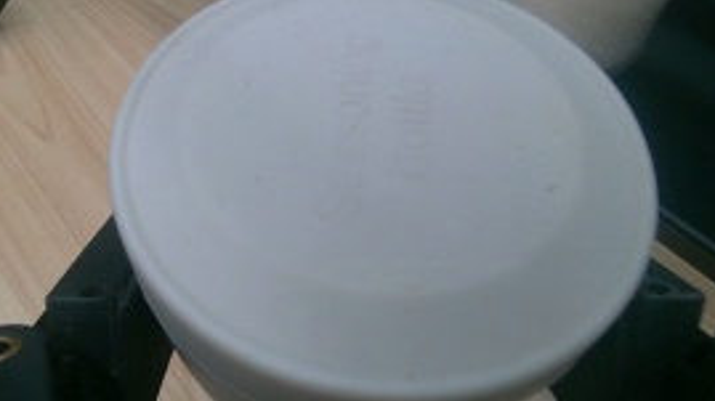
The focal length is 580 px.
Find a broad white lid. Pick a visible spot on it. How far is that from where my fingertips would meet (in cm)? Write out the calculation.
Where the fingertips would meet: pixel (332, 222), depth ≈ 11.2 cm
Broad white lid: pixel (384, 179), depth ≈ 6.3 cm
Ahead = object depth - fingertip depth = 6.3 - 11.2 = -4.9 cm
Right of the fingertips ≈ 0.2 cm
Down from the fingertips ≈ -0.8 cm
Distance = √(ahead² + right² + down²) = √((-4.9)² + 0.2² + (-0.8)²) = 5.0 cm
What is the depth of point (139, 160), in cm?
6.5
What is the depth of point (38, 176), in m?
0.215
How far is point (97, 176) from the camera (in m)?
0.215
